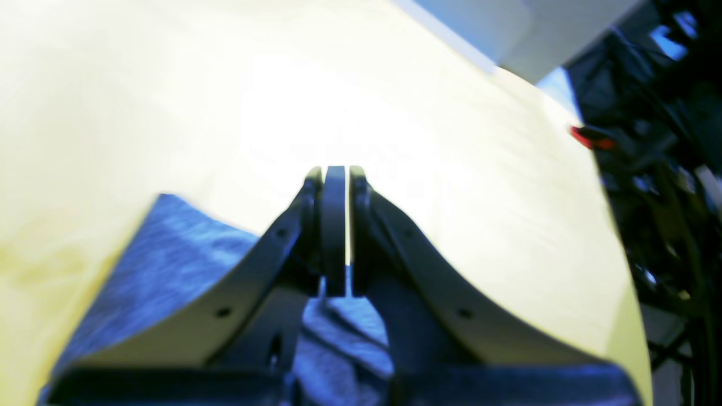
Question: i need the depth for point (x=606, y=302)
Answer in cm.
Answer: 37.5 cm

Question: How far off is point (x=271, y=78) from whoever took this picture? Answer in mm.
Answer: 282 mm

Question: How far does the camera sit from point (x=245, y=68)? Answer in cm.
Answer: 27.4 cm

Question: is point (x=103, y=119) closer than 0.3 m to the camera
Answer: Yep

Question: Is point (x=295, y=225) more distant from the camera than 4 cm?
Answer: Yep

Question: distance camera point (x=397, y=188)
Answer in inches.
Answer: 11.6 in

